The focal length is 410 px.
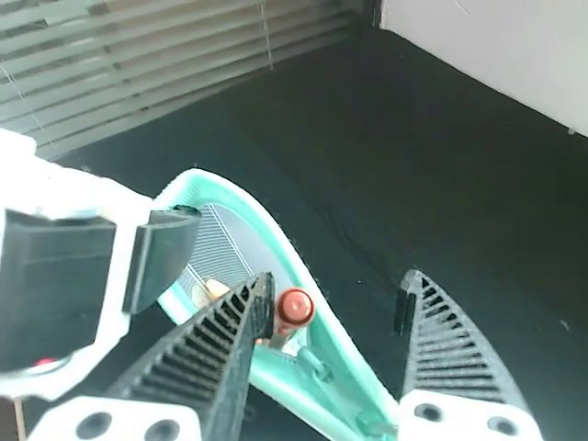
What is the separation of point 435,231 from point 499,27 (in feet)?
1.002

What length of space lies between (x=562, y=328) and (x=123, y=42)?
60.2cm

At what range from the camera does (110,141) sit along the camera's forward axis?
23.77 inches

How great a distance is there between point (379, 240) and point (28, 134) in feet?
1.612

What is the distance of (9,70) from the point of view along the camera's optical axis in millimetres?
505

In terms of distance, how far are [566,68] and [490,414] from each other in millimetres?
538

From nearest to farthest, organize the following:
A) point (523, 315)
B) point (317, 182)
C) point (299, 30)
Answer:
point (523, 315) < point (317, 182) < point (299, 30)

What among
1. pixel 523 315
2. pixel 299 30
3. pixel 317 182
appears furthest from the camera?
pixel 299 30

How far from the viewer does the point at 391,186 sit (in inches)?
18.98

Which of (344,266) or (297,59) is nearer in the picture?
(344,266)

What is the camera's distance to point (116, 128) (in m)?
0.612

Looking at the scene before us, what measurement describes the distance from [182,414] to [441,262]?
0.365m

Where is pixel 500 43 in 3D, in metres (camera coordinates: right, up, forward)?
(0.257, 0.233, 0.548)

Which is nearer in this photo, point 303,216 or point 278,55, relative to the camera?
point 303,216

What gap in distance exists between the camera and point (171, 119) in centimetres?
62.1

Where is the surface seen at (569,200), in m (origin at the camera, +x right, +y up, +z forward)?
(0.282, 0.021, 0.444)

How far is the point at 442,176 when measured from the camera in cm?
48.5

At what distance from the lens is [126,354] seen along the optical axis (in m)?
0.393

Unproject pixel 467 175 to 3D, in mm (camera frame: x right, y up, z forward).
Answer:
(188, 52, 482)

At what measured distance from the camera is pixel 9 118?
538 mm

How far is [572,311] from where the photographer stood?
0.363 meters

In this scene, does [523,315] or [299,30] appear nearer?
[523,315]

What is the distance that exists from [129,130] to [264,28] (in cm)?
26.0
